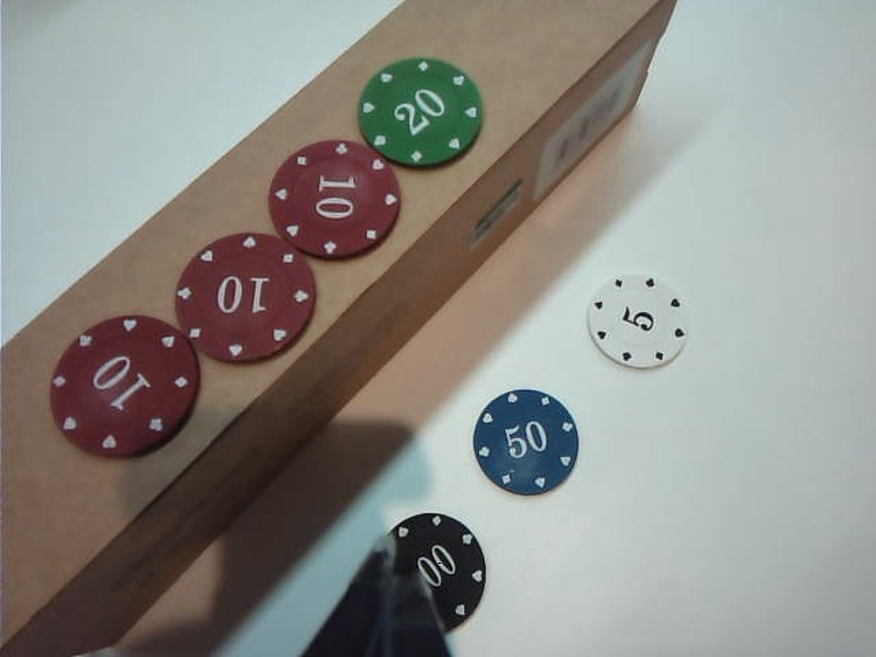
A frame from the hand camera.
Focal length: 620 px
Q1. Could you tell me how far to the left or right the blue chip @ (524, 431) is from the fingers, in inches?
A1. Should be 1.4 in to the right.

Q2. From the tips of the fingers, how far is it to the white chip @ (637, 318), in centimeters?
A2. The fingertips are 17.5 cm from the white chip @ (637, 318).

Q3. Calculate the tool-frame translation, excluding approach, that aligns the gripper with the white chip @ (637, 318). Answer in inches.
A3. The sideways and vertical offset from the gripper's axis to the white chip @ (637, 318) is 3.2 in to the right and 1.4 in down.

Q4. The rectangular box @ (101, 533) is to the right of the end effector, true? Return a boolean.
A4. False

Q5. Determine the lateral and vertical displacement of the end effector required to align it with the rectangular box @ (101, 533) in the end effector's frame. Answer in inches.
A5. In the gripper frame, pointing the fingers straight at the rectangular box @ (101, 533) calls for a shift of 3.1 in to the left and 1.6 in down.

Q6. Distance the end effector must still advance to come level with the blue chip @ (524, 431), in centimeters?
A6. 11.8 cm more.

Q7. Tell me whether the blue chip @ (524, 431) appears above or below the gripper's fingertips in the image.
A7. In the image, the blue chip @ (524, 431) is above the gripper's fingertips.

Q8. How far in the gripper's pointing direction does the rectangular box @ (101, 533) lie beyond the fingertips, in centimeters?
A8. Roughly 4.7 cm ahead of the tips.

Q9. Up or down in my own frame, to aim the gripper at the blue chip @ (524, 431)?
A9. To aim directly at the blue chip @ (524, 431), the end effector must shift, in its own frame, down.

